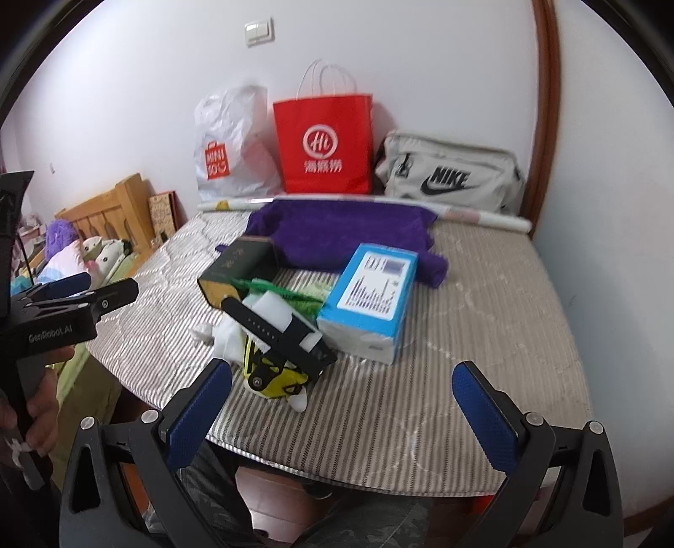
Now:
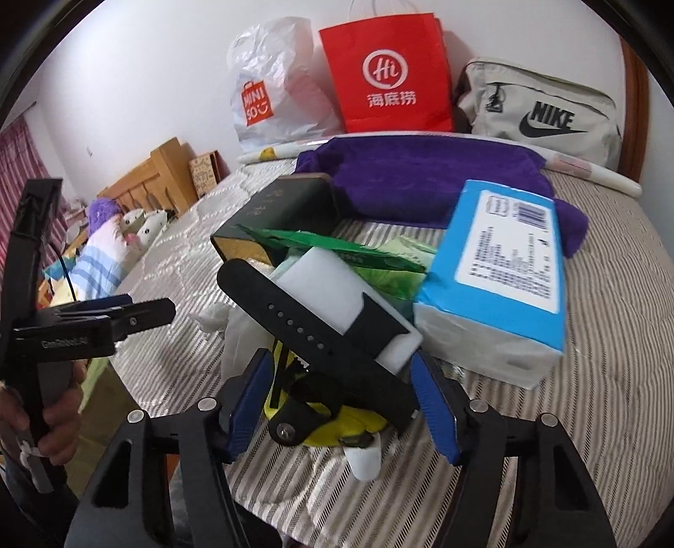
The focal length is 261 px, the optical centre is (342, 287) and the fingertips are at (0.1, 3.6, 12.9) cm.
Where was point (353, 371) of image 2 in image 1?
[289, 350]
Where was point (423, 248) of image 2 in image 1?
[329, 288]
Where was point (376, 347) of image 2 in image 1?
[299, 338]
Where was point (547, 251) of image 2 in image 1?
[395, 288]
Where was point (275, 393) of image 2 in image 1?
[249, 365]
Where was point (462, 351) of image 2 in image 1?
[343, 341]
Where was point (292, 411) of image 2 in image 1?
[260, 370]
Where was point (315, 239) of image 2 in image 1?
[267, 285]
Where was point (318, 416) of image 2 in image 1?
[273, 373]
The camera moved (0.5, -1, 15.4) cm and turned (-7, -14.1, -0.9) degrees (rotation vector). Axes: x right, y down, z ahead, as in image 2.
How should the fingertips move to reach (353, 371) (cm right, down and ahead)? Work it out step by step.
In image 1: (289, 350)
Lens distortion: small
Corrected for the turn = (289, 350) rotated by (7, 14.1, 0.9) degrees = (354, 316)
Parallax in y = 316 - 371 = -55 px
Pixels from centre = 316 - 287 = 29 px
Depth = (focal length * move down - pixels from centre * move ahead) / parallax = (261 * (-1) - 29 * 15.4) / (-55) = (-261 - 446.6) / (-55) = -707.6 / (-55) = 12.9 cm
Right of the camera ≈ 0.6 cm
Down from the camera ≈ 4.3 cm
From the fingertips = (right, down, depth) - fingertips = (0.6, 4.3, 12.9) - (0.1, 3.6, 12.9) = (0.5, 0.7, 0.0) cm
Between the fingers? yes
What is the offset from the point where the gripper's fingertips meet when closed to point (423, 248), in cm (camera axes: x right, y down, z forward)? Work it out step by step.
In image 1: (329, 288)
Lens distortion: too large to triangulate
Depth ≈ 20.2 cm
Right of the camera ≈ 6.6 cm
Down from the camera ≈ -3.1 cm
From the fingertips = (right, down, depth) - fingertips = (6.6, -3.1, 20.2) - (0.1, 3.6, 12.9) = (6.5, -6.7, 7.3) cm
Between the fingers? no
